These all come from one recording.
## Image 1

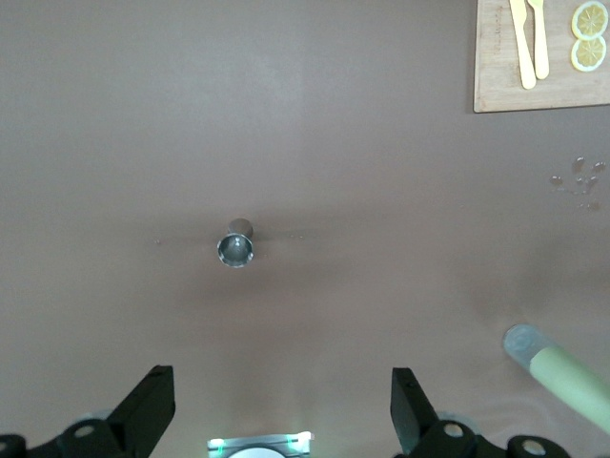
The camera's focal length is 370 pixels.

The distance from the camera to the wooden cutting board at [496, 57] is 0.570 m.
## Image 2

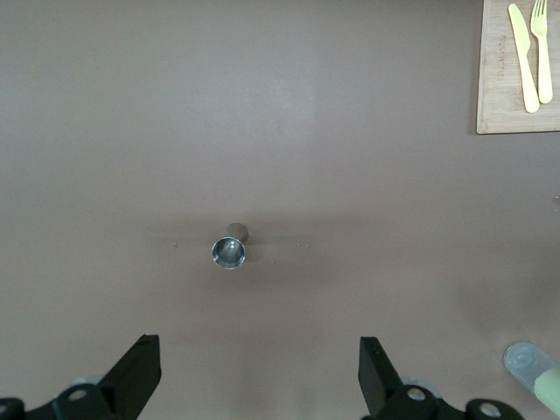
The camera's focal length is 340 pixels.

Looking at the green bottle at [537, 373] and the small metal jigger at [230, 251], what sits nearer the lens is the small metal jigger.
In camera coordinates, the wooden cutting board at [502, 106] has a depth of 0.556 m.
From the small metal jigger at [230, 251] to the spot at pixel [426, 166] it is 0.365 m.
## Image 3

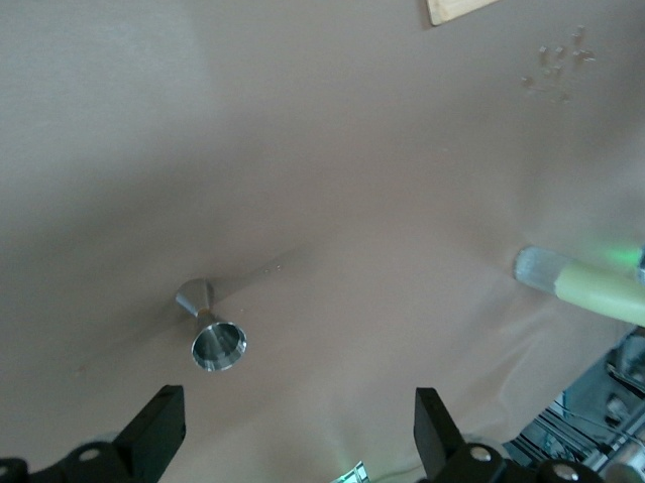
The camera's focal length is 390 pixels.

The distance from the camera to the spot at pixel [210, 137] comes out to 0.396 m.
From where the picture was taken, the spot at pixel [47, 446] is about 0.405 m away.
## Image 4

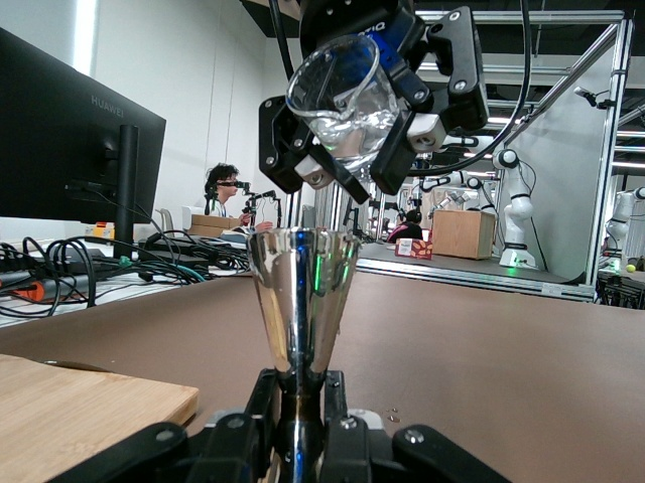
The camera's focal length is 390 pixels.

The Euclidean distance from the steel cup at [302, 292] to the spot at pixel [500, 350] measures 0.519 m.
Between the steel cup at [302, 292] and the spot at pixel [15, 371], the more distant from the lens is the spot at pixel [15, 371].
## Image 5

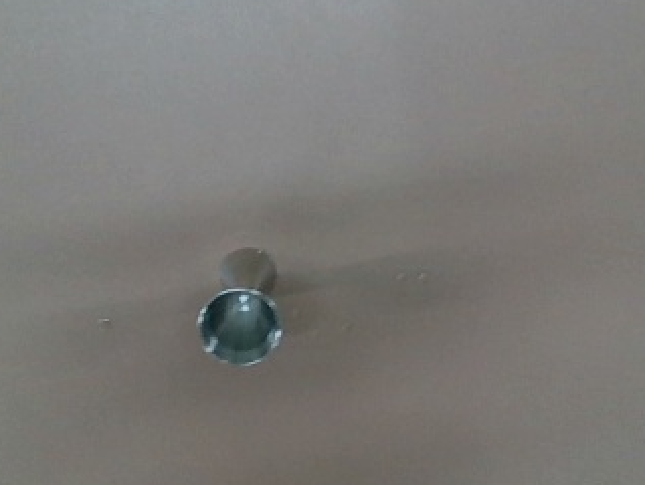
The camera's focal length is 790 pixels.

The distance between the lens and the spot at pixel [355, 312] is 0.582 m.
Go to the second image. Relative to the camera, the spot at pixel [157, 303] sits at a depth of 0.614 m.
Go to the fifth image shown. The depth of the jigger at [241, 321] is 0.492 m.
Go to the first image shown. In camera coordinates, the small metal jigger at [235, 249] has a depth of 0.526 m.
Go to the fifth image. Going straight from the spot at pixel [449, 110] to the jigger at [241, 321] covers 0.209 m.
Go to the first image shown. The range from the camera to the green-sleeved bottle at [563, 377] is 0.595 m.
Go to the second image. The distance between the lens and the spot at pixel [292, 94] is 0.555 m.
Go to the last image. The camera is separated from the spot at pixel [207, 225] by 0.559 m.
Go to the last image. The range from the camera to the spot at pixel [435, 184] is 0.562 m.
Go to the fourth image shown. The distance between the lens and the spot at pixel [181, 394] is 0.290 m.
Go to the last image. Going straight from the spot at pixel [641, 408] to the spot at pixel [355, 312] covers 0.246 m.
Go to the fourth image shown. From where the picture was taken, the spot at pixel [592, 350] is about 0.608 m away.
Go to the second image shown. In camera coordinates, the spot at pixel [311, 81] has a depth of 0.552 m.
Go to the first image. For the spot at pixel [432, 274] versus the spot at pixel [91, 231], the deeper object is the spot at pixel [432, 274].
